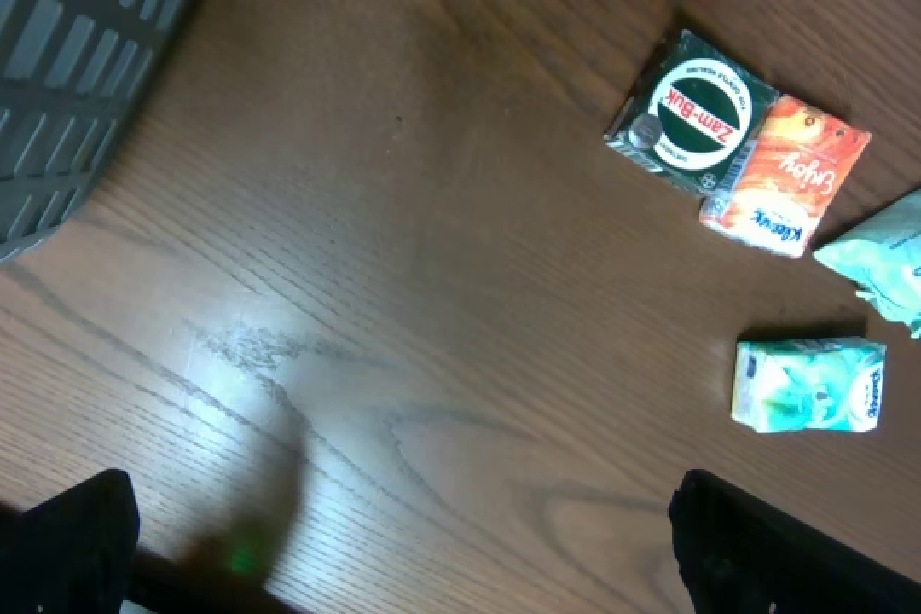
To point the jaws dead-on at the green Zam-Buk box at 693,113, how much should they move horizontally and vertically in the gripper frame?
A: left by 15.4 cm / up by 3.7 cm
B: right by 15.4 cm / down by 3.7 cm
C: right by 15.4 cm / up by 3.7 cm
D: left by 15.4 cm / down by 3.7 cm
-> C
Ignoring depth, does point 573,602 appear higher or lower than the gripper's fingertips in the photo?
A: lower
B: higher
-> A
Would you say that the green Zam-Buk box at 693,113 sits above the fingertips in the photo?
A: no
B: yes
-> B
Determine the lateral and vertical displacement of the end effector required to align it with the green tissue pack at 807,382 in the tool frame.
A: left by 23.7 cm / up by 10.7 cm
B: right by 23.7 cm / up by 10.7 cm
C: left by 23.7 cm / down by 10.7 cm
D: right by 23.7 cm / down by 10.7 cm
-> D
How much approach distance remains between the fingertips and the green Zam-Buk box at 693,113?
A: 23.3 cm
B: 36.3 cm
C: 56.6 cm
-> A
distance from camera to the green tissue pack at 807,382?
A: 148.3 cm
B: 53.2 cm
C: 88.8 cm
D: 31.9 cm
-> D
